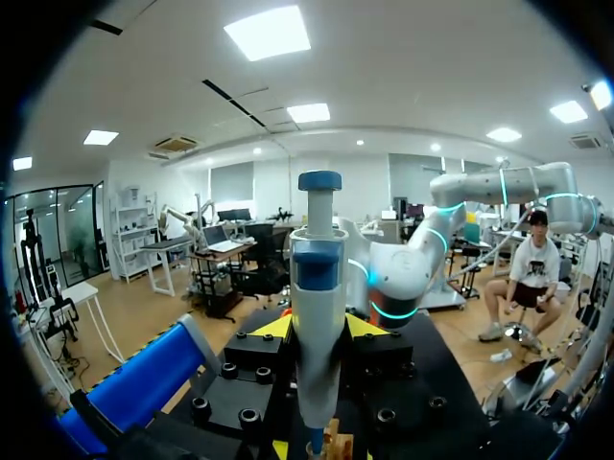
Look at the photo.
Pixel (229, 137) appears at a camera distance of 344 centimetres.
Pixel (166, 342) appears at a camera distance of 18 centimetres.
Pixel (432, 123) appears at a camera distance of 273 centimetres.
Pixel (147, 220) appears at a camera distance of 342 centimetres.
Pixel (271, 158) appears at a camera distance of 510 centimetres.
